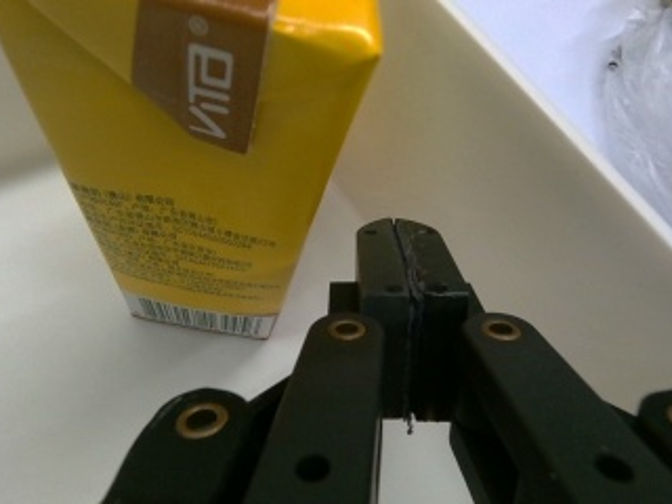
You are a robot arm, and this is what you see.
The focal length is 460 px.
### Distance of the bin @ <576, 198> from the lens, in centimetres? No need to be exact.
Approx. 9 centimetres

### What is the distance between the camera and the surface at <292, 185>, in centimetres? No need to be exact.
Approx. 7 centimetres

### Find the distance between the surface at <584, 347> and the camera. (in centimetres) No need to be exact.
Approx. 11 centimetres

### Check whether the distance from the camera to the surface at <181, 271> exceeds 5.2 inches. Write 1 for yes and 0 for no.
0

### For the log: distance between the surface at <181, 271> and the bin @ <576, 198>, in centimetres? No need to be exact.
Approx. 9 centimetres

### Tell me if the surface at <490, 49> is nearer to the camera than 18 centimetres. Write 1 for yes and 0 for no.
1

